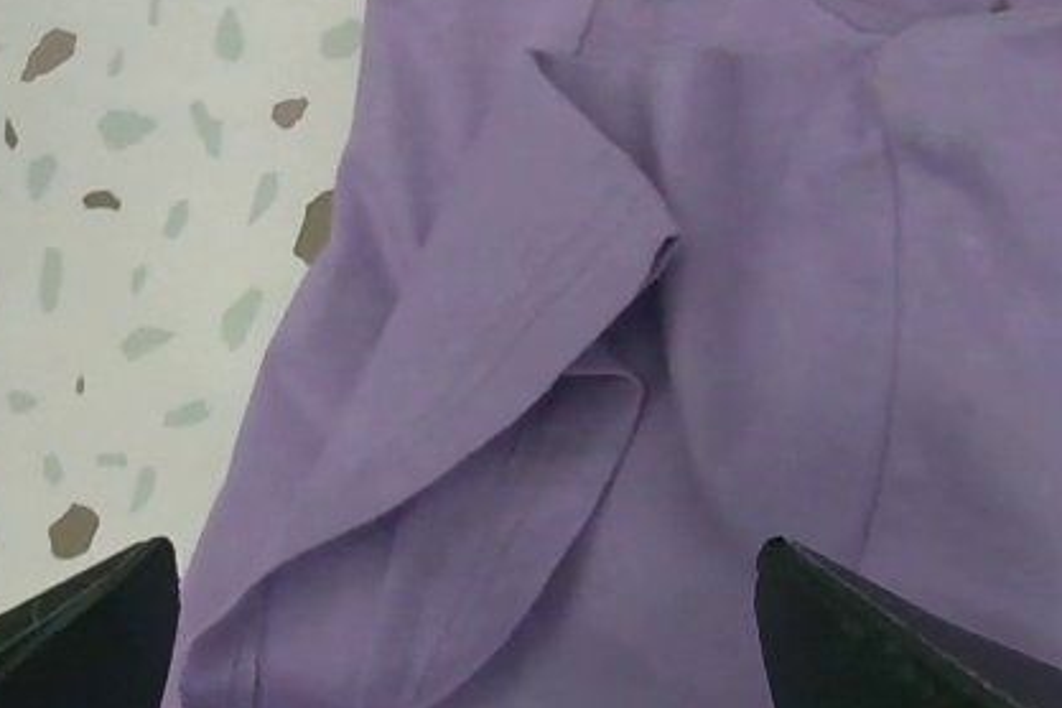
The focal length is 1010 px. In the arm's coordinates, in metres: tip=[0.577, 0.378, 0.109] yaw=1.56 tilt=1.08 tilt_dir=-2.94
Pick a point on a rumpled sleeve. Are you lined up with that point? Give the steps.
Rumpled sleeve: at (454, 510)
Going straight down, the gripper lands at: (601, 579)
Gap right in the picture ≈ -0.032 m
Gap up in the picture ≈ 0.016 m
Picture right, in the arm's axes = (cos(yaw), sin(yaw)) = (cos(1.56), sin(1.56)) = (0.011, 1.000)
Picture up, in the arm's axes = (-sin(yaw), cos(yaw)) = (-1.000, 0.011)
Move = gap right × picture right + gap up × picture up = -0.032 × (0.011, 1.000) + 0.016 × (-1.000, 0.011) = (-0.016, -0.032) m
New position = tip + move = (0.577, 0.378) + (-0.016, -0.032) = (0.561, 0.346) m
Length of the move = √((-0.016)² + (-0.032)²) = 0.036 m
Lined up (within 0.02 m)? 0.036 ≥ 0.02, so no
